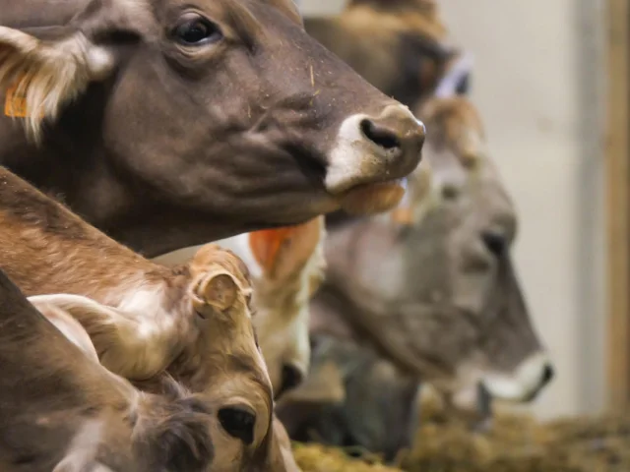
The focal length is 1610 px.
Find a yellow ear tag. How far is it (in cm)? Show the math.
Pixel: (17, 103)
Opposite edges: (9, 88), (24, 117)
Span in the image = √((24 − 9)² + (117 − 88)²) = 33 px
Physical span ≈ 4.5 cm
Distance from the camera = focal length × physical span / span in the image = 1610 × 4.5 / 33 = 219.5 cm
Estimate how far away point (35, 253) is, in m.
1.804
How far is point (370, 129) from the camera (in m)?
2.141
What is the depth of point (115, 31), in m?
2.227
